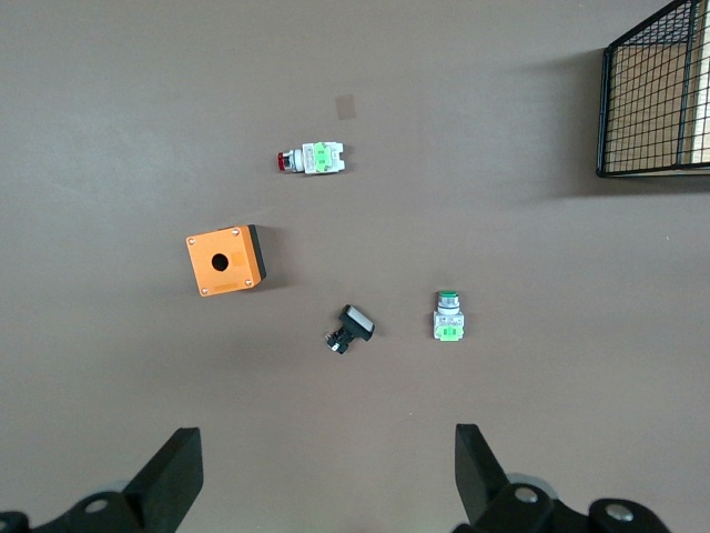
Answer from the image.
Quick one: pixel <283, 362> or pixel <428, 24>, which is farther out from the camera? pixel <283, 362>
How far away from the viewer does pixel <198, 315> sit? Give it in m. 0.609 m
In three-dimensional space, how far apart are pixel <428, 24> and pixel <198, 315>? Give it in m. 0.491 m
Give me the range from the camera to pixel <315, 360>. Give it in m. 0.612 m
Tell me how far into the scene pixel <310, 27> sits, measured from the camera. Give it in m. 0.536 m
